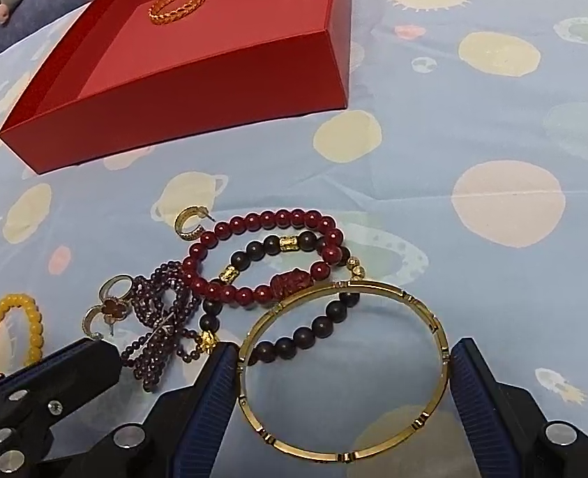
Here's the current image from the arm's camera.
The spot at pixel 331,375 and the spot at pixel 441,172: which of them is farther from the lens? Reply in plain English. Between the spot at pixel 441,172 and the spot at pixel 331,375, the one that lies farther from the camera is the spot at pixel 441,172.
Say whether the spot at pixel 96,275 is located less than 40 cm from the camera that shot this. Yes.
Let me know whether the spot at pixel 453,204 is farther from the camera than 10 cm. Yes.
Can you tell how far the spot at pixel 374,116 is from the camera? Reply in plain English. Measured from the camera, the spot at pixel 374,116 is 21.1 cm away.
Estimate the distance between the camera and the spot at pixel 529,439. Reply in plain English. The camera sees the spot at pixel 529,439 at a depth of 7.0 cm.
